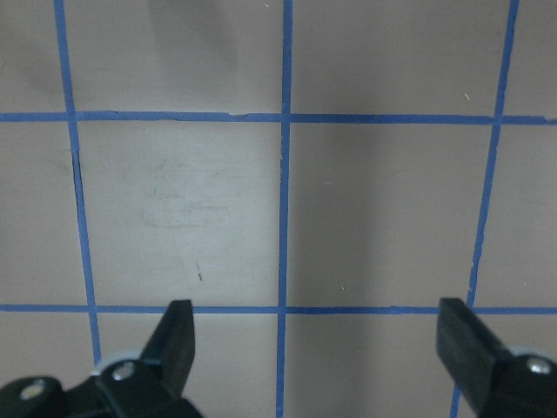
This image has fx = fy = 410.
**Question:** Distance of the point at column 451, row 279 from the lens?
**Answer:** Approximately 50.8 centimetres.

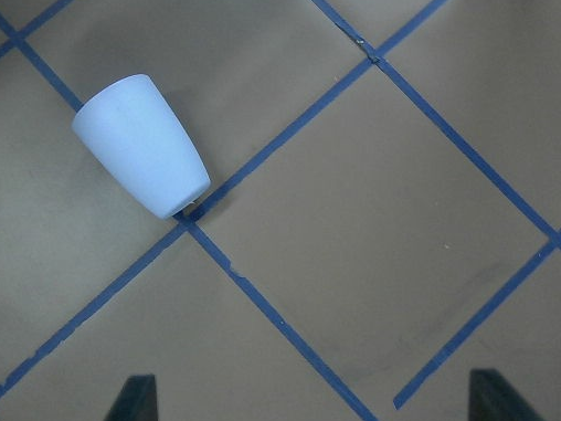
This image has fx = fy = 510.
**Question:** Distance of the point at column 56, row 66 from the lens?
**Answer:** Approximately 47.7 centimetres.

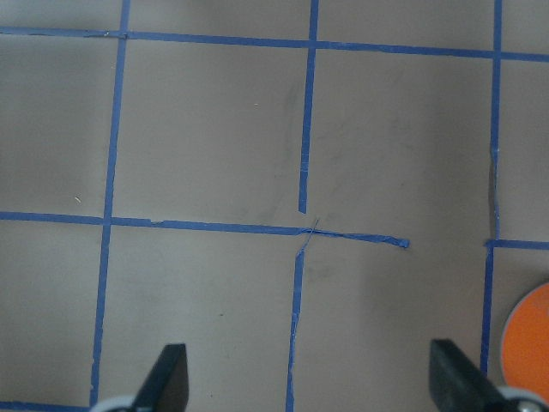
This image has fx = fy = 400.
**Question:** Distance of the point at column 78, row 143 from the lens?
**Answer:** Approximately 50.7 centimetres.

